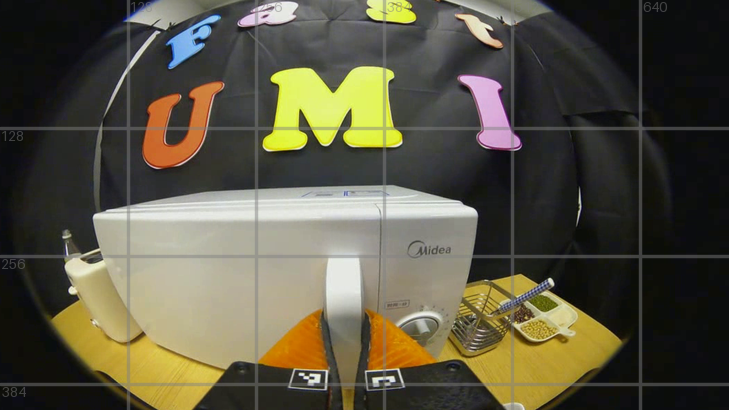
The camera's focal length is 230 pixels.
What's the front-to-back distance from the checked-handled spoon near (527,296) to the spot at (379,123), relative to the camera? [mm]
About 316 millimeters.
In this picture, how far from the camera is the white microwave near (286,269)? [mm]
About 122 millimeters.
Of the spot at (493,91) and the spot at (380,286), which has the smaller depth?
The spot at (380,286).
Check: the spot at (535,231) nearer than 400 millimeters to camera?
No.
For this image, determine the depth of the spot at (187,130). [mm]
About 421 millimeters.
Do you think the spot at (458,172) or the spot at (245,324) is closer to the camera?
The spot at (245,324).
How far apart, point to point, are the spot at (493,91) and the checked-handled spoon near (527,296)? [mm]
About 653 millimeters.
